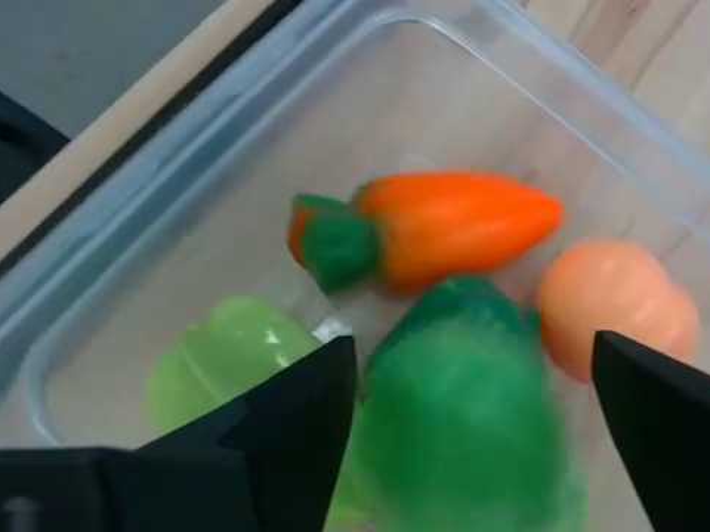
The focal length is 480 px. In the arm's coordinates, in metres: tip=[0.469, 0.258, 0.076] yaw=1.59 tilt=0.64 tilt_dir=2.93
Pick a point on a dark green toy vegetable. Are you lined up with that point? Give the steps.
Dark green toy vegetable: pixel (459, 392)
Where the gripper would land if lowered straight down: (467, 356)
Error right in the image ≈ -0.003 m
Error up in the image ≈ -0.009 m
Image right, in the arm's axes = (cos(yaw), sin(yaw)) = (cos(1.59), sin(1.59)) = (-0.019, 1.000)
Image up, in the arm's axes = (-sin(yaw), cos(yaw)) = (-1.000, -0.019)
Move = error right · image right + error up · image up = -0.003 · (-0.019, 1.000) + (-0.009) · (-1.000, -0.019) = (0.009, -0.003) m
Goal = tip + move = (0.469, 0.258) + (0.009, -0.003) = (0.478, 0.255) m
Distance to move = √(0.009² + (-0.003)²) = 0.009 m
Lined up (within 0.02 m)? 0.009 < 0.02, so yes
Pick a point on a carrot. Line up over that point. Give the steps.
Carrot: pixel (445, 223)
Where the gripper would land if lowered straight down: (467, 356)
Error right in the image ≈ 0.000 m
Error up in the image ≈ 0.041 m
Image right, in the arm's axes = (cos(yaw), sin(yaw)) = (cos(1.59), sin(1.59)) = (-0.019, 1.000)
Image up, in the arm's axes = (-sin(yaw), cos(yaw)) = (-1.000, -0.019)
Move = error right · image right + error up · image up = 0.000 · (-0.019, 1.000) + 0.041 · (-1.000, -0.019) = (-0.041, -0.001) m
Goal = tip + move = (0.469, 0.258) + (-0.041, -0.001) = (0.428, 0.257) m
Distance to move = √((-0.041)² + (-0.001)²) = 0.041 m
Lined up before the move (within 0.02 m)? 0.041 ≥ 0.02, so no
